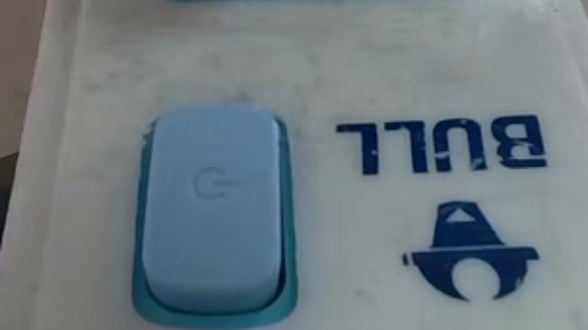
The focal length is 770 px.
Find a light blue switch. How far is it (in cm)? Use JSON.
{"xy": [210, 249], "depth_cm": 6.1}
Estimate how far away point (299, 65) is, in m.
0.07
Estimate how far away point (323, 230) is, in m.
0.06
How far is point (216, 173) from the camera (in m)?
0.06
